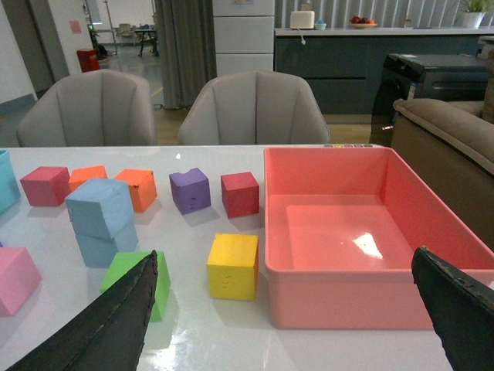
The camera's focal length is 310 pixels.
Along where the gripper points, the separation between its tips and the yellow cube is 203 mm.
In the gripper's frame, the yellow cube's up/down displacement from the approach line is 199 mm down.
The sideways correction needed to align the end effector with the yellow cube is 27 mm left.
